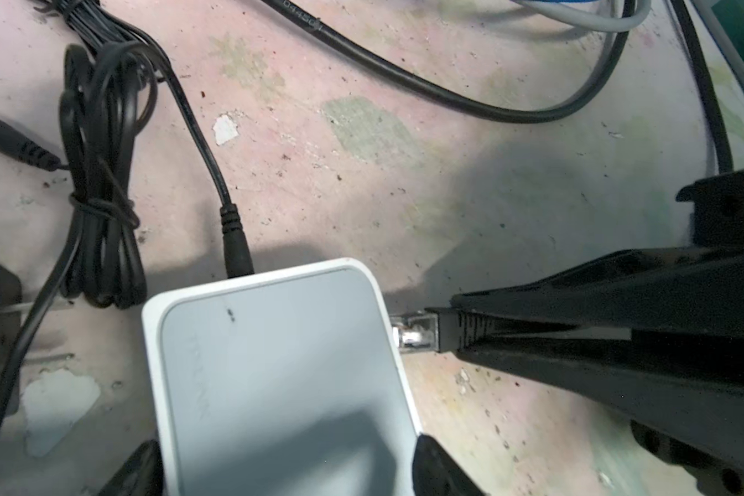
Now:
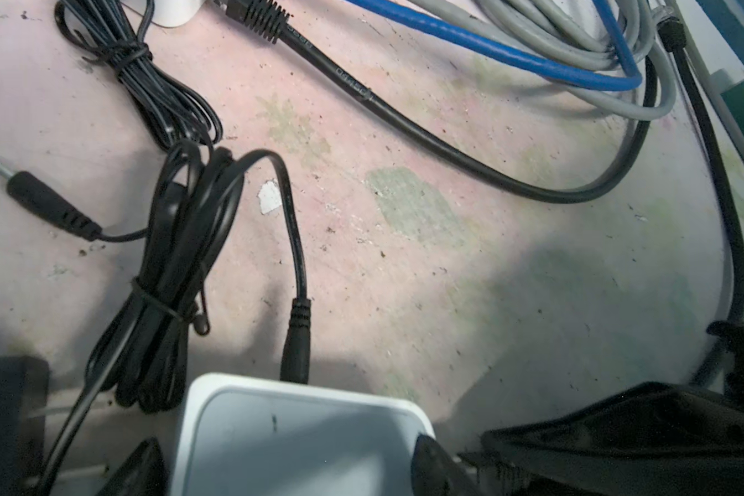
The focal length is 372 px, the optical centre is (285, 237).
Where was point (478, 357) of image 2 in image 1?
[437, 267]
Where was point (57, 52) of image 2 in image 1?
[11, 6]
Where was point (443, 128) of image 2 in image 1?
[402, 57]
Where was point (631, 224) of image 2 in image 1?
[605, 141]
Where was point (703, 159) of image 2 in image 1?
[689, 75]
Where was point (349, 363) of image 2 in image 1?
hidden
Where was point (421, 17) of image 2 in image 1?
out of view
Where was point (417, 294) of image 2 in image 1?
[374, 212]
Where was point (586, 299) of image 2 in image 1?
[552, 213]
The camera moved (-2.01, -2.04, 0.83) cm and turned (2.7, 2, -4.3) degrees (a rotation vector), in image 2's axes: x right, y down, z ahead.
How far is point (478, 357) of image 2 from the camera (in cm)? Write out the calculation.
Match in image 1: (437, 267)
Lens distortion: small, but non-square pixels can throw off triangulation
Depth ~ 14.6 cm
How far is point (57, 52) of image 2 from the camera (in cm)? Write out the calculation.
Match in image 1: (11, 6)
Lens distortion: small, but non-square pixels can throw off triangulation
Depth ~ 12.7 cm
